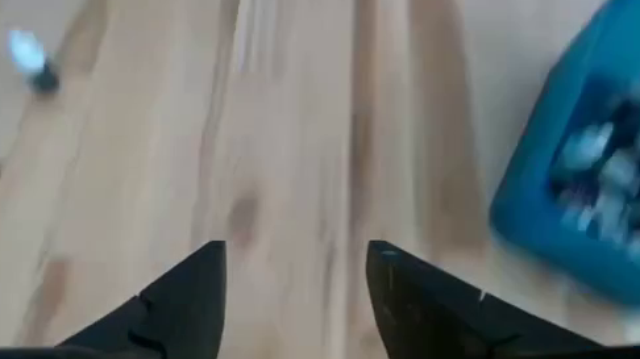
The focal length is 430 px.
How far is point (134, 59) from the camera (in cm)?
30.3
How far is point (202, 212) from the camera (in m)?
0.265
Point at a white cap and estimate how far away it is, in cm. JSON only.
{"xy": [24, 45], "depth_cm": 25.3}
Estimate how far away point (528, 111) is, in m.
0.305
